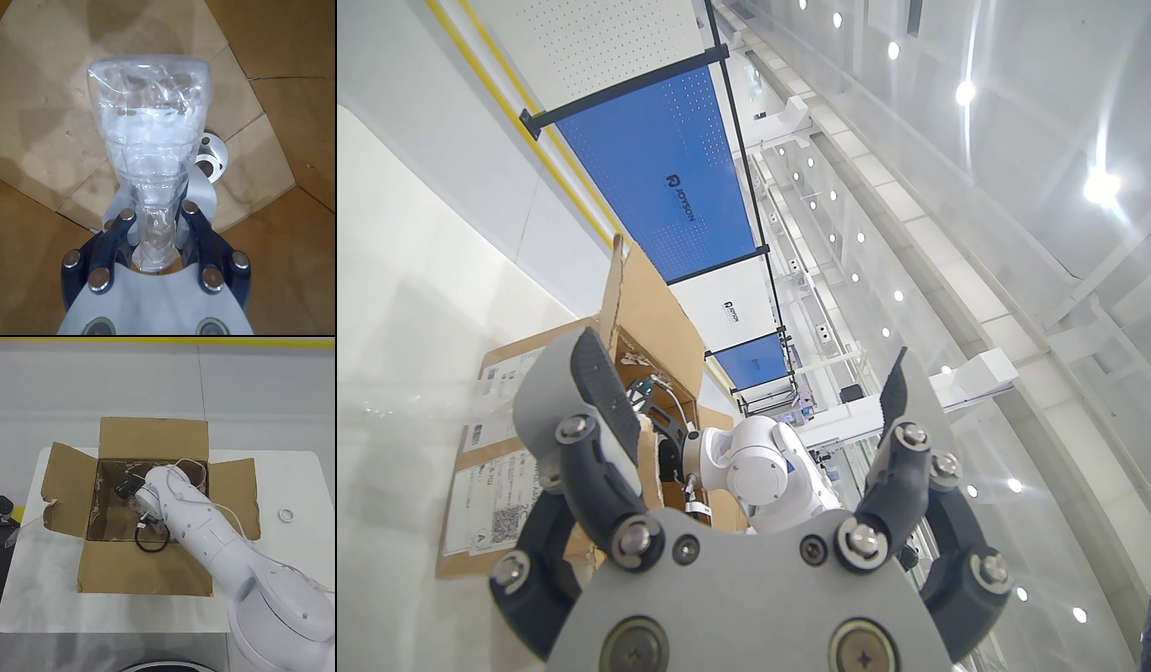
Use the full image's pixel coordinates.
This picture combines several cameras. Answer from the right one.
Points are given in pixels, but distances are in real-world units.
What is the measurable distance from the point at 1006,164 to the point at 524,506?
5.992 meters

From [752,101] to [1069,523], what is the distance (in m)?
10.733

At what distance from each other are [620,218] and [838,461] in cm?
612.2

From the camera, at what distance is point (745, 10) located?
25.185 ft

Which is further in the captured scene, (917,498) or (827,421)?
(827,421)

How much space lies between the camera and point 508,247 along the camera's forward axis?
1.259 m

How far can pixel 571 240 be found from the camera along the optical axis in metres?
1.762

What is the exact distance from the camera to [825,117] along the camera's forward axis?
719.5 cm

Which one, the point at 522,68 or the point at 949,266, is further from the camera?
the point at 949,266

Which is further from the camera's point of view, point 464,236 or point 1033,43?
point 1033,43

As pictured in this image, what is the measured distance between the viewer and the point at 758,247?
2.645m

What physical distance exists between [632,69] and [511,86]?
643 mm

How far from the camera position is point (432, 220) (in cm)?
33.0

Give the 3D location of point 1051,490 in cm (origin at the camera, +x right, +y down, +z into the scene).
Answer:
(451.1, 234.3, 420.0)

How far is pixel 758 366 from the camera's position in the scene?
14.072 feet

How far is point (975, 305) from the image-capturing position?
4.888 metres

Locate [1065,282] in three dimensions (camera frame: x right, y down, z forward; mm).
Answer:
(4254, -736, 3820)
